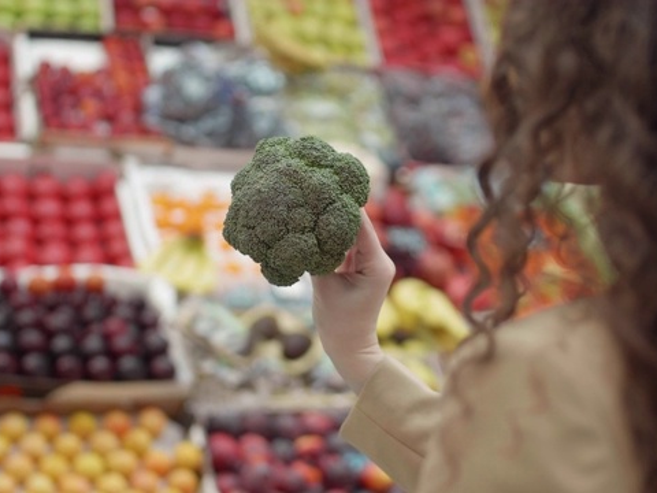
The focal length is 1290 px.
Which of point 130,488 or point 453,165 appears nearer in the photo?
point 130,488

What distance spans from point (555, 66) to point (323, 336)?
0.62m

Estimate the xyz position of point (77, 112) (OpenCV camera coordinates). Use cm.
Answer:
(-85, -45, 439)

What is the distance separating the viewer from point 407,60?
17.8ft

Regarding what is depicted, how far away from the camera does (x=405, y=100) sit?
5.08m

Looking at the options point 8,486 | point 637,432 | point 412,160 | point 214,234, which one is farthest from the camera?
point 412,160

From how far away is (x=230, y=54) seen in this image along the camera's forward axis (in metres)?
4.88

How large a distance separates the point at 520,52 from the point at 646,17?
0.10m

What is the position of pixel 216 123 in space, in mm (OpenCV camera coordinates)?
(-394, -433, 4560)

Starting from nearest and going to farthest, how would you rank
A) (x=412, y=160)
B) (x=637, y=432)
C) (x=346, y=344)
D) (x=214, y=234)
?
(x=637, y=432)
(x=346, y=344)
(x=214, y=234)
(x=412, y=160)

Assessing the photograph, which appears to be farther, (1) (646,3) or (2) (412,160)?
(2) (412,160)

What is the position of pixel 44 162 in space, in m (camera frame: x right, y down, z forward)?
(-0.92, -0.27, 4.20)

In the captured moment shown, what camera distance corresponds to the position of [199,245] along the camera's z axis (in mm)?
3831

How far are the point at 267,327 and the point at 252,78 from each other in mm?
1456

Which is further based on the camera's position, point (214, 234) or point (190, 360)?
point (214, 234)

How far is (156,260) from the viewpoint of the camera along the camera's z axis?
3787mm

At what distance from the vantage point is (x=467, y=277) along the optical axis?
167 inches

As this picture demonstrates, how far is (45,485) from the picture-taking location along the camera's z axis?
2990 millimetres

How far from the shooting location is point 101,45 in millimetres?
4834

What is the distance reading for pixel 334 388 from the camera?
138 inches

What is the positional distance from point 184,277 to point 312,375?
50 cm

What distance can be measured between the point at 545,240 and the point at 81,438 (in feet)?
6.65

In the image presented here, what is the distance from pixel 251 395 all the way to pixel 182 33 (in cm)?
207
